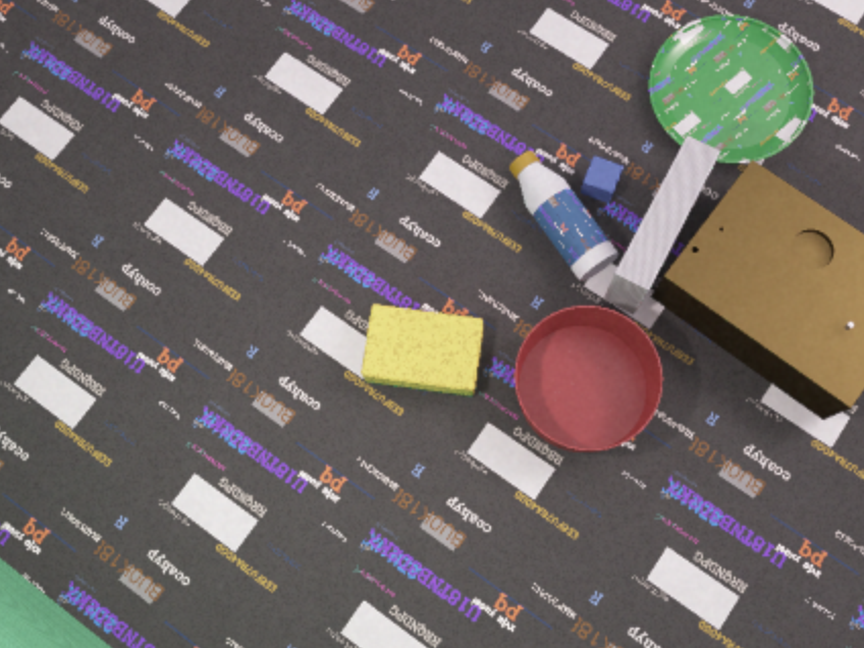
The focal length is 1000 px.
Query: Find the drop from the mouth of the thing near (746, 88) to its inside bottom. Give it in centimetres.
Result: 1.1
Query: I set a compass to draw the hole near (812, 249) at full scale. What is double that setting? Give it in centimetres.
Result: 3.9
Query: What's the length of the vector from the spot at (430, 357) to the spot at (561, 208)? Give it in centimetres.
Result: 19.4
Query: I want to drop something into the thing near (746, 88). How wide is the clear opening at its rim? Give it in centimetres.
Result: 16.3
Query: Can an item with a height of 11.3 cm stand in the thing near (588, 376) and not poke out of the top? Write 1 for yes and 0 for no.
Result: 0
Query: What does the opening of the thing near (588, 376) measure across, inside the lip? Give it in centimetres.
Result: 13.3
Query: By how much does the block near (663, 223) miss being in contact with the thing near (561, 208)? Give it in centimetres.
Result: 0.6
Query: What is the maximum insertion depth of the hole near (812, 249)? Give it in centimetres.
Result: 0.8
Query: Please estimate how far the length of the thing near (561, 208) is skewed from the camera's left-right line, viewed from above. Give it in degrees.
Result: 57
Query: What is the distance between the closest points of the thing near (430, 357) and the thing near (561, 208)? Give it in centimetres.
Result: 10.4
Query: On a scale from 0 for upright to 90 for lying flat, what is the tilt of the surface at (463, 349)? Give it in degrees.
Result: 90
